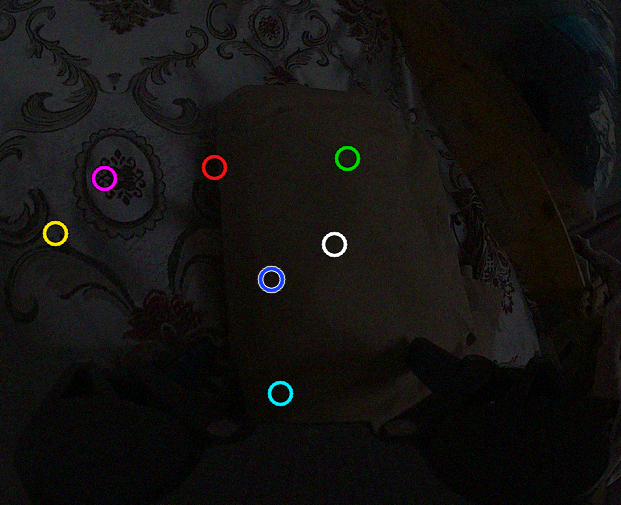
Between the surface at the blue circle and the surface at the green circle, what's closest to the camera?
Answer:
surface at the blue circle
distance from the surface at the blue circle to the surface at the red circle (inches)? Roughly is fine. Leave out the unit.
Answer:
5
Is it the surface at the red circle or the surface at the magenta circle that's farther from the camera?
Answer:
surface at the red circle
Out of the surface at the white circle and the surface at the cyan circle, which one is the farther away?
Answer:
surface at the white circle
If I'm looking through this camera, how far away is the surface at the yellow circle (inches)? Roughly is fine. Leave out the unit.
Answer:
5
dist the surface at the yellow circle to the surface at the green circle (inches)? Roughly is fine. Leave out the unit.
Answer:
7
